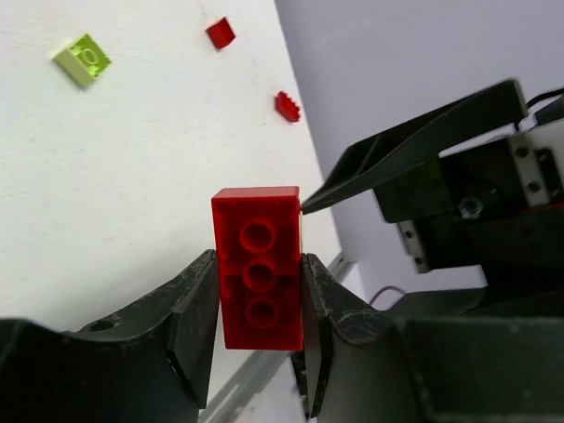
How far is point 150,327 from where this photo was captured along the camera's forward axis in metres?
0.071

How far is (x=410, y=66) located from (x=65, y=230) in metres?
0.688

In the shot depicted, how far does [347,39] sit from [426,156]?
2.170ft

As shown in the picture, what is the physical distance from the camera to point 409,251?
10.17 inches

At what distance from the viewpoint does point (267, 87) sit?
656mm

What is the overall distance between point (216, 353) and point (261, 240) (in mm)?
334

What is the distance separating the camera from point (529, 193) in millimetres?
202

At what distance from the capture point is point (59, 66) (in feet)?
1.031

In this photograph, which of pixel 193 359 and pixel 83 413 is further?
pixel 193 359

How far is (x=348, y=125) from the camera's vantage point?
0.810m

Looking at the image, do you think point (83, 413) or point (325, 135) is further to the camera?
point (325, 135)

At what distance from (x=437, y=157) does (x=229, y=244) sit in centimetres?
14.9

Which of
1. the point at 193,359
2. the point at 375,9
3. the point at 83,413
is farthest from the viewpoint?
the point at 375,9

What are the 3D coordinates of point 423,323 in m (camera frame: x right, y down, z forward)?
(0.013, 0.011, 0.034)

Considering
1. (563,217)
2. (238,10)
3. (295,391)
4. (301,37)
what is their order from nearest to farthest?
(563,217)
(295,391)
(238,10)
(301,37)

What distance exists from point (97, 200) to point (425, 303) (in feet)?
0.924

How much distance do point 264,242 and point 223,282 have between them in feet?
0.075

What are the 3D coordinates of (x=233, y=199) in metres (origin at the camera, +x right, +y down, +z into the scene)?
(-0.017, -0.004, 0.131)

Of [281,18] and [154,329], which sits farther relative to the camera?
[281,18]

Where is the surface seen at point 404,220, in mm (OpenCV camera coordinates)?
(83, 6, 250)

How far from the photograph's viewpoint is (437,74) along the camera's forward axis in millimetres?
718

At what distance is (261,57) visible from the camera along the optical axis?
65.5cm

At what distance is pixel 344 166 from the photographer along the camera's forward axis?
9.30 inches
